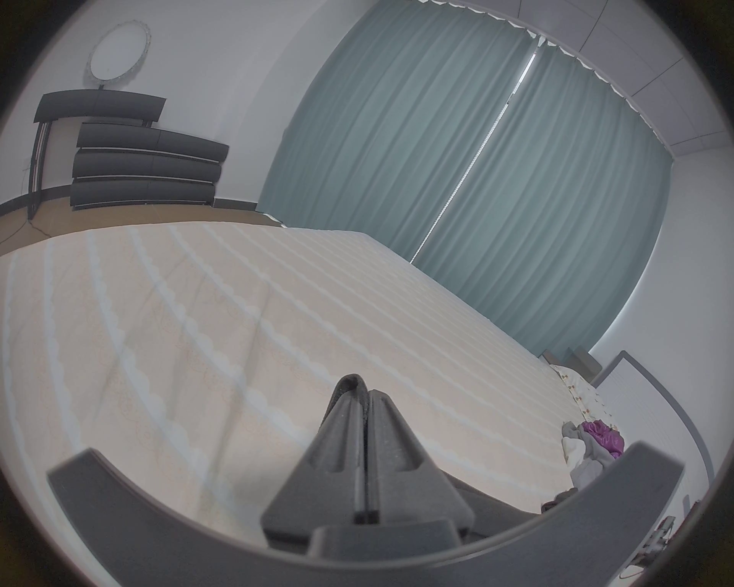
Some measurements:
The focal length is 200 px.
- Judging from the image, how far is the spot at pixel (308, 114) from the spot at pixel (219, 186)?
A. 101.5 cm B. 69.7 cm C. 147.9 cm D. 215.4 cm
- A
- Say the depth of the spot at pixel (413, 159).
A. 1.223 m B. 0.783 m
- A
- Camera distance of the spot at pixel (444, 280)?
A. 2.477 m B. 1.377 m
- B
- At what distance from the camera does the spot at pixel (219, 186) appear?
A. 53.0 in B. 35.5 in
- A
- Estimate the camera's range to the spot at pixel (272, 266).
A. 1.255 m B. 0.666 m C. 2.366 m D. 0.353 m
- D
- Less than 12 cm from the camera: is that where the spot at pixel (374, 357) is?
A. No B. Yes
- A
